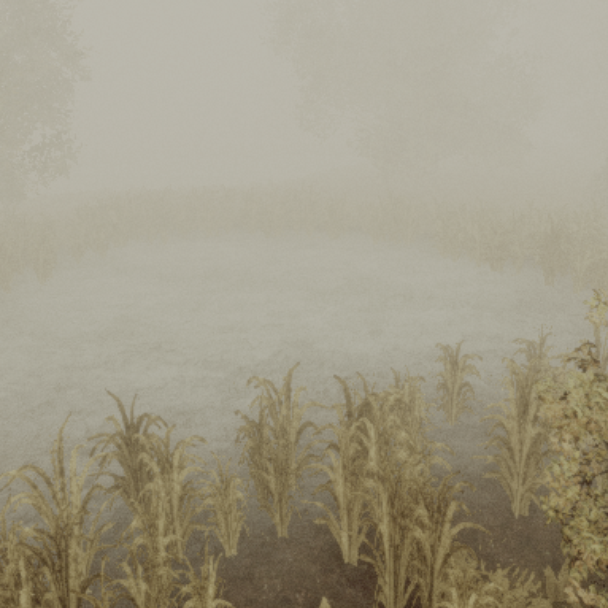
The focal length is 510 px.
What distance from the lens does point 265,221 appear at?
2150 centimetres

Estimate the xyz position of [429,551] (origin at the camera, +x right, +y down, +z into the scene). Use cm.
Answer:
(113, 220, 478)

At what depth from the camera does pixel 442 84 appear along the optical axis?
26014 millimetres

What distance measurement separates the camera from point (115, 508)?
284 inches

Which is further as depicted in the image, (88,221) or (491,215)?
(88,221)

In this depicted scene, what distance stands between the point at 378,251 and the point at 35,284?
39.6 feet

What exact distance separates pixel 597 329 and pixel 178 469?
20.2 feet

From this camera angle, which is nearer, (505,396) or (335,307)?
(505,396)

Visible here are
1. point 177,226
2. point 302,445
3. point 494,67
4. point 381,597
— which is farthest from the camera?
point 494,67

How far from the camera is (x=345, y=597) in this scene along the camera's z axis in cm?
580

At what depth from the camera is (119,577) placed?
6.18m

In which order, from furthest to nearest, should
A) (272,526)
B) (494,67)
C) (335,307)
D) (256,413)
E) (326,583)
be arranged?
(494,67) > (335,307) > (256,413) > (272,526) > (326,583)

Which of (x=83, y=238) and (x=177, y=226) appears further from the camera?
(x=177, y=226)

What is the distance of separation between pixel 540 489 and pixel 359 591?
3030 mm

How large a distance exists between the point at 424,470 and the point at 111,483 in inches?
179

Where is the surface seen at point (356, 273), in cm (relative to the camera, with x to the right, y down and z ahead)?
(173, -107, 1685)

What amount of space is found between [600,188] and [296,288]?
56.2 ft

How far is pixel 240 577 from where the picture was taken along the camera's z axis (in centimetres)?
610

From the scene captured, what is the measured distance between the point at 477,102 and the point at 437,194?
8056 millimetres

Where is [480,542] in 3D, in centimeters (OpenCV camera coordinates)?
(213, 285, 643)

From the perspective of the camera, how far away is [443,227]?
17.4 metres

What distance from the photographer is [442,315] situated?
13.3 meters
